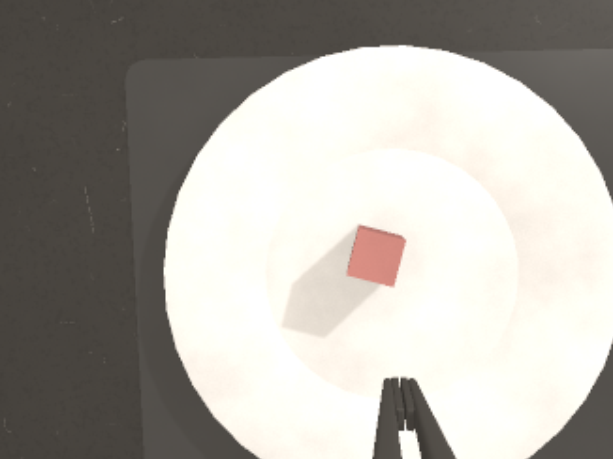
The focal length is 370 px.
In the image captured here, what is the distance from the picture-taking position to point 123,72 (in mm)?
234

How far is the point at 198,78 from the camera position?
0.227m

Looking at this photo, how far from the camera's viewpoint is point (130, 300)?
0.246 m

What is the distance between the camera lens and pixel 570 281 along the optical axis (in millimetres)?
193

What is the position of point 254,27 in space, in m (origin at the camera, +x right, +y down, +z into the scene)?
(-0.029, -0.120, 0.219)

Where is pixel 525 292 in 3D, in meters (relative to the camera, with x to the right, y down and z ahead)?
(0.130, 0.037, 0.203)

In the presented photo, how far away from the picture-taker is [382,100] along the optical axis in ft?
0.658

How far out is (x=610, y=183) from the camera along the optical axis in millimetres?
195

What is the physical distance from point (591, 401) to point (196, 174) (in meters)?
0.273

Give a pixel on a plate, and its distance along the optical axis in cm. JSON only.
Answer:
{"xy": [465, 284], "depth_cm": 20.9}

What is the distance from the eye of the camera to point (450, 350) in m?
0.214

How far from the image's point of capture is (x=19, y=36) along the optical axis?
24.1 cm

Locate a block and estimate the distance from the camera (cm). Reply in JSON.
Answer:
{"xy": [377, 256], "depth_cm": 19.0}
